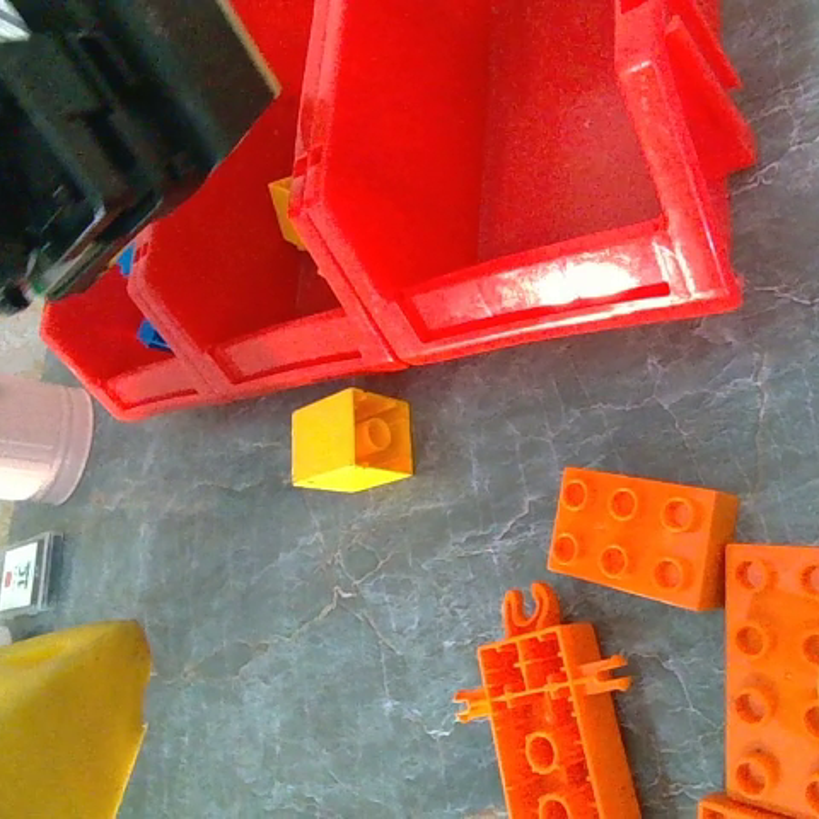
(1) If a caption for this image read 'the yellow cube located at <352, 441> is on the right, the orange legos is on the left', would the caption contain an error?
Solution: Yes
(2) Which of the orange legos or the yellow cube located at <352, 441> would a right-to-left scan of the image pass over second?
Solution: The yellow cube
